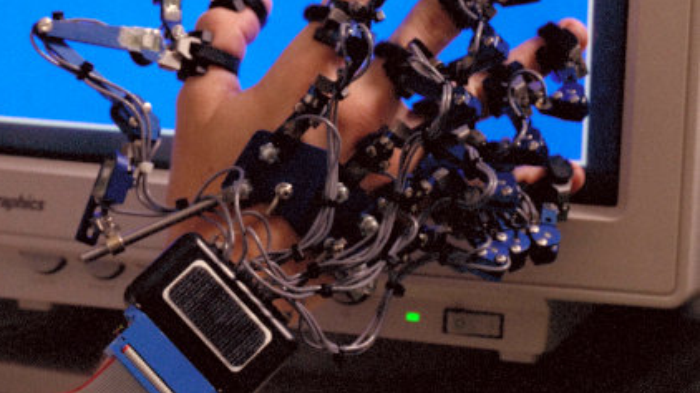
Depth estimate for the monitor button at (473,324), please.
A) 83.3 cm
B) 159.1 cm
A)

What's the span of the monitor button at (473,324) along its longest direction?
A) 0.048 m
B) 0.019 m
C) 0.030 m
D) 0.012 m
C)

